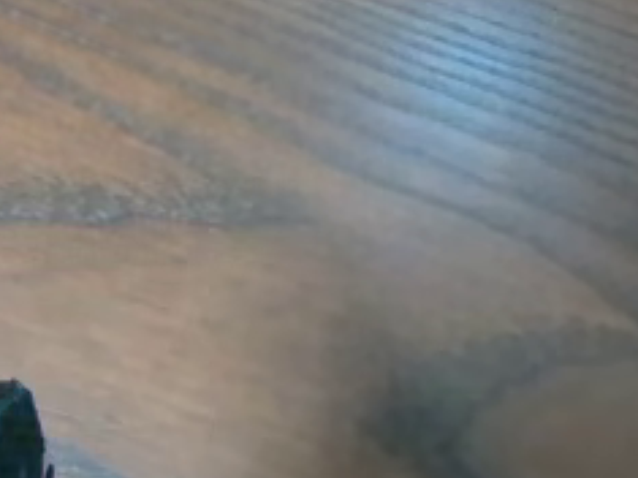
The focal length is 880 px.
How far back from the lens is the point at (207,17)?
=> 21.2 cm
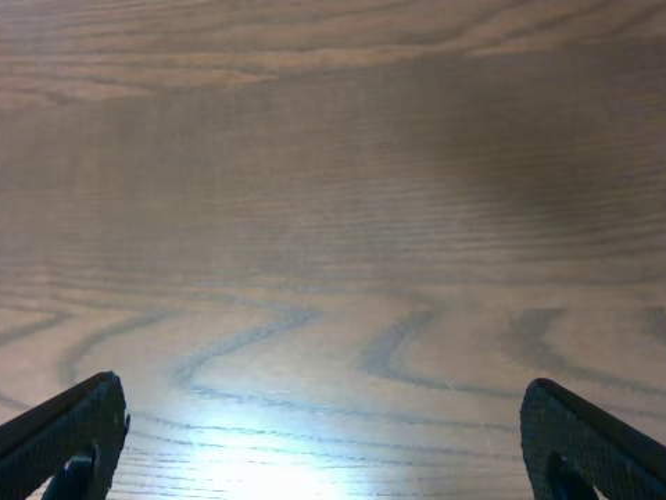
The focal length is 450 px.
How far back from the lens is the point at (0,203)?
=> 37.1 cm
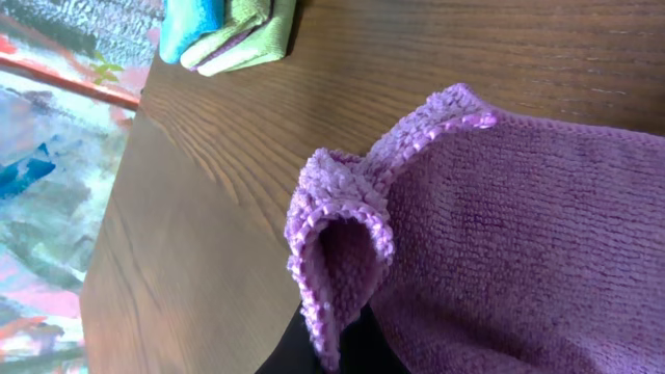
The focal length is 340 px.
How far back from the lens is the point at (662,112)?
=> 12.5 cm
